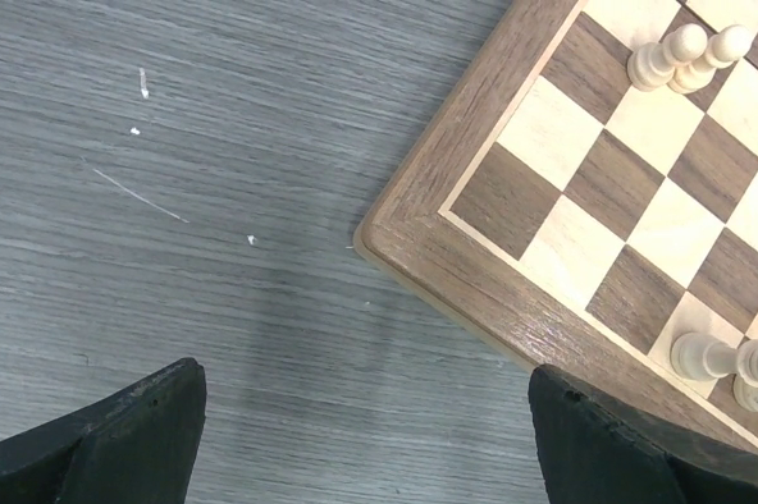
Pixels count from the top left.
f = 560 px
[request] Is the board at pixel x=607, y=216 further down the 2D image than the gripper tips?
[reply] No.
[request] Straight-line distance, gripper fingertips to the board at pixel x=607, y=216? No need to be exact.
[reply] Approximately 11cm.
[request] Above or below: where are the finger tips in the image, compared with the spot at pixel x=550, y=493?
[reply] Above.
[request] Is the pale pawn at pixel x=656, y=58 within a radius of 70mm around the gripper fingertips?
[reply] No.
